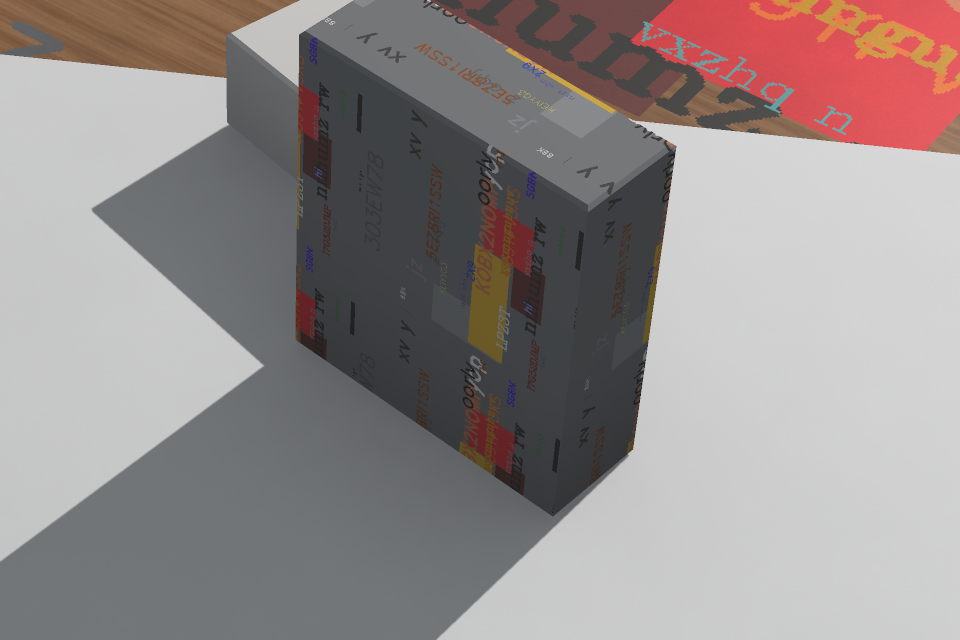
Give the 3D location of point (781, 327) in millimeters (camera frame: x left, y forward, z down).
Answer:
(-65, 579, 2)

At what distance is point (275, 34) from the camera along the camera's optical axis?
0.598m

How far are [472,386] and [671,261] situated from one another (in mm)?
80

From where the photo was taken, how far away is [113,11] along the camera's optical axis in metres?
0.647

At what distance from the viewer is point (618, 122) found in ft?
1.622

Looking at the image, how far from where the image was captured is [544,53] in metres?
0.645

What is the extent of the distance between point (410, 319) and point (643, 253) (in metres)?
0.055

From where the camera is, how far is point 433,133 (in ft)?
1.628

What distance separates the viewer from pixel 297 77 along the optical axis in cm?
58.8

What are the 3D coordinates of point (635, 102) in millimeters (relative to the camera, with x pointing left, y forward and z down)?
(-37, 634, -52)

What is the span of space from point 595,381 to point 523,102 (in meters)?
0.058

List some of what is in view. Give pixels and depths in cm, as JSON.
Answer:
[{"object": "box", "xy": [477, 242], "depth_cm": 50.4}]

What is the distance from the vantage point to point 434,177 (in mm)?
503

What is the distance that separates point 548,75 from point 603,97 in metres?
0.133

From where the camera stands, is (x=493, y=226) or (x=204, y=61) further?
(x=204, y=61)

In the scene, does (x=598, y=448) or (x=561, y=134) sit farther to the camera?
(x=598, y=448)

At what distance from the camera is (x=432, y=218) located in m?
0.510

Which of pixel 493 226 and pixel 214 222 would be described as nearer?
pixel 493 226
